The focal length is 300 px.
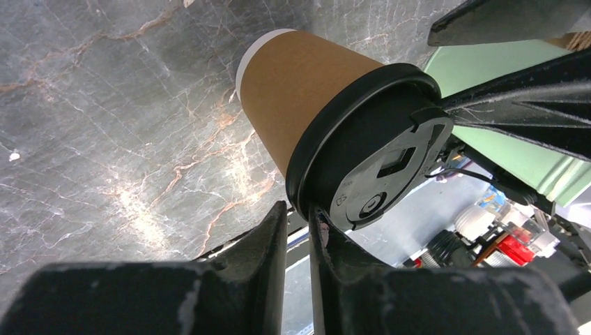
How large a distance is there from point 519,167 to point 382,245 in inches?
14.93

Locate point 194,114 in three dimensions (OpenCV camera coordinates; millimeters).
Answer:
(-64, -32, 181)

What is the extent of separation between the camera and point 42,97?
0.13 m

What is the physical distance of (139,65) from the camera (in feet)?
0.48

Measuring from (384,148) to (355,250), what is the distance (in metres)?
0.04

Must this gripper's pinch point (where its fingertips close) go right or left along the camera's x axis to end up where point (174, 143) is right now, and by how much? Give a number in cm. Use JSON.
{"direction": "left", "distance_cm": 7.6}

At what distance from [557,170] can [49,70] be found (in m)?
0.32

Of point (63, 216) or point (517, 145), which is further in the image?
point (517, 145)

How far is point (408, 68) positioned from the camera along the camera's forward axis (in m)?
0.12

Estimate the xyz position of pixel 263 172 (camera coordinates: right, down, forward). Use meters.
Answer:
(-0.030, 0.003, 0.252)

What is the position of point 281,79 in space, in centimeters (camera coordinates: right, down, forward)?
(-0.9, -4.2, 14.2)

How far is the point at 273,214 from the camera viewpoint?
0.12 m

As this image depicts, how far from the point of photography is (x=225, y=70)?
17.4 centimetres

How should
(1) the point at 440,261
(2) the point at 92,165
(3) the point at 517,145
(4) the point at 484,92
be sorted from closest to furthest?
1. (4) the point at 484,92
2. (2) the point at 92,165
3. (3) the point at 517,145
4. (1) the point at 440,261

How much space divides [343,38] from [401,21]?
0.06 m

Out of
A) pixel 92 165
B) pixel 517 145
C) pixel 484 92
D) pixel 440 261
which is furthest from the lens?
pixel 440 261

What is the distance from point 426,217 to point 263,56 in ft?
1.95

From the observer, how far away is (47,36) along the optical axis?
0.397 feet

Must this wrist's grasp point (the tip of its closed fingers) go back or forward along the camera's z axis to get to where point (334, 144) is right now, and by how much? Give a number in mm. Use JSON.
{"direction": "back", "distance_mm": 31}

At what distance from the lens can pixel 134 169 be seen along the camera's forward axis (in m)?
0.18

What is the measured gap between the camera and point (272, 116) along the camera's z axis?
0.14m

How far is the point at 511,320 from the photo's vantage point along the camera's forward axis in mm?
30

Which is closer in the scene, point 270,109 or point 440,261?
point 270,109

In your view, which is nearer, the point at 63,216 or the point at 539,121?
the point at 539,121

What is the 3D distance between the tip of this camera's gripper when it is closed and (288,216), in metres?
0.17

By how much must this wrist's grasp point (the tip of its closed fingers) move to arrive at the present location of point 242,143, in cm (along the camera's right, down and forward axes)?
(-4.0, -3.7, 6.8)

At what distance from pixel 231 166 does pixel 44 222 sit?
0.12m
